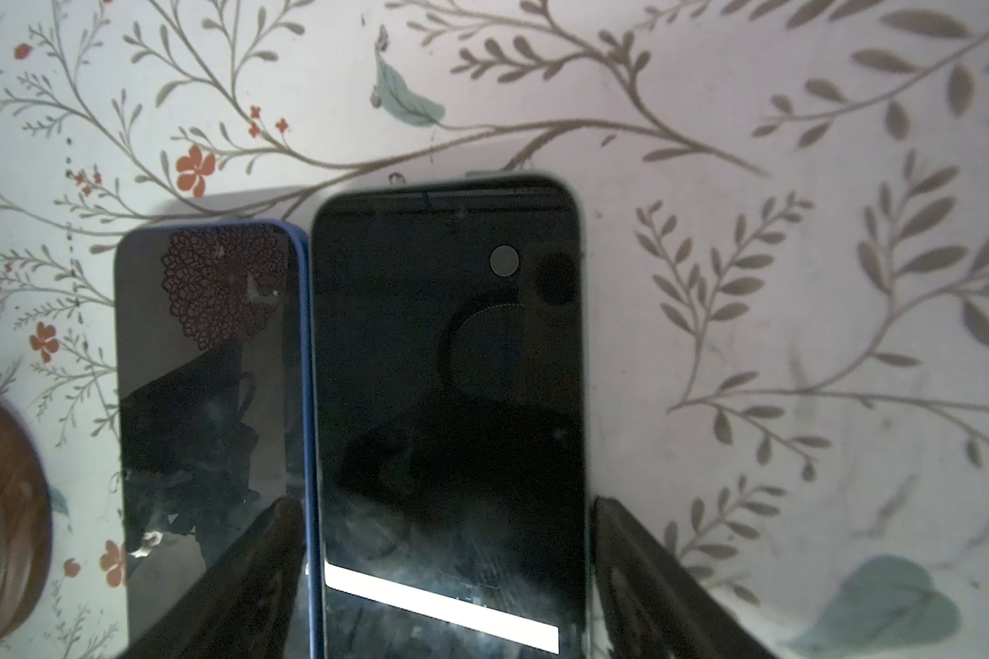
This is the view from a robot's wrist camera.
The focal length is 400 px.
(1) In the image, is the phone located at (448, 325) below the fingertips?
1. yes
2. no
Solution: 2.
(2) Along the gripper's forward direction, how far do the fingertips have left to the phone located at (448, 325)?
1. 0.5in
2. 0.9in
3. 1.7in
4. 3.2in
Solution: 2.
